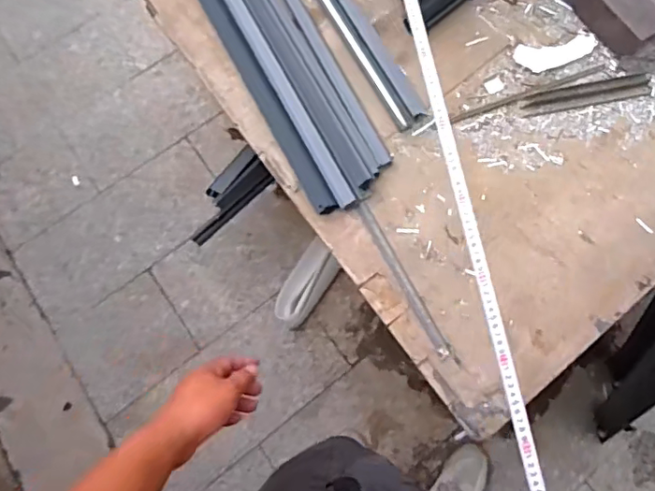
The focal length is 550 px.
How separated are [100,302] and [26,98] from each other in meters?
0.719

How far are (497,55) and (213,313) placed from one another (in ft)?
3.491

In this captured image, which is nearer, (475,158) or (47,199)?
(475,158)

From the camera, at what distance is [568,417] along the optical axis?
4.508ft

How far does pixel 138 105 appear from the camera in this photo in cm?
185.5

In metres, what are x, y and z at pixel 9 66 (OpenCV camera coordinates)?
(-0.965, -0.575, 1.919)

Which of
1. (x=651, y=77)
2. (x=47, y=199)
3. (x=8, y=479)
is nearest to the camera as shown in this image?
(x=651, y=77)

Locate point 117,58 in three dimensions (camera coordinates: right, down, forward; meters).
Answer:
(-0.652, -0.613, 1.895)

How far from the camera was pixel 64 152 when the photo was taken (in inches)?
72.58

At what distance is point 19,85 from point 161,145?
505 mm

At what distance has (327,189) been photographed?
892mm

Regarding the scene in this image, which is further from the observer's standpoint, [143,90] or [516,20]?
[143,90]

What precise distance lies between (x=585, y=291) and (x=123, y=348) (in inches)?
50.98

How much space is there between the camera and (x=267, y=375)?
5.067 ft

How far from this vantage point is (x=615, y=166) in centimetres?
83.7

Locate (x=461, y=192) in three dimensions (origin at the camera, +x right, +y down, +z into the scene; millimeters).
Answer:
(168, -67, 660)

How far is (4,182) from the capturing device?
1.856m

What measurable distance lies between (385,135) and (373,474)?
1.707ft

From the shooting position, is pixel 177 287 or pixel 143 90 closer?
pixel 177 287

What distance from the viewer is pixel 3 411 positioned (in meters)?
1.650

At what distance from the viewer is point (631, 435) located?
52.26 inches

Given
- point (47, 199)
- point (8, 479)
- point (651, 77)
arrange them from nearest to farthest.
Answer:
point (651, 77) < point (8, 479) < point (47, 199)

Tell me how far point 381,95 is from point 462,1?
0.799ft
